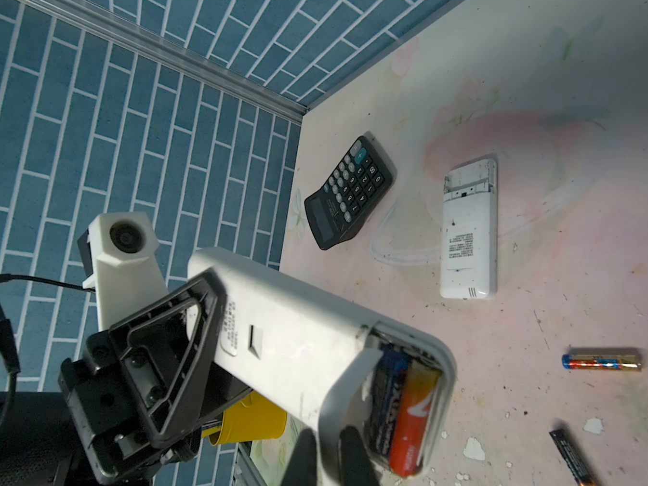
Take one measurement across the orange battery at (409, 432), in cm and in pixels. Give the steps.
True size ≈ 4.0 cm
Opposite edges: (399, 475), (425, 366)
Size in the image = √((425 − 399)² + (475 − 366)²) = 112 px
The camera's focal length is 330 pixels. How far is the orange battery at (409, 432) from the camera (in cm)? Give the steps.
Depth = focal length × true size / size in the image = 330 × 4.0 / 112 = 11.8 cm
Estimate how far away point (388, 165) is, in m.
0.459
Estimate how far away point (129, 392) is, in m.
0.160
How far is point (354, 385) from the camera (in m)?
0.090
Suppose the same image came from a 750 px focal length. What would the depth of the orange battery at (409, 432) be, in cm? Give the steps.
Depth = focal length × true size / size in the image = 750 × 4.0 / 112 = 26.8 cm
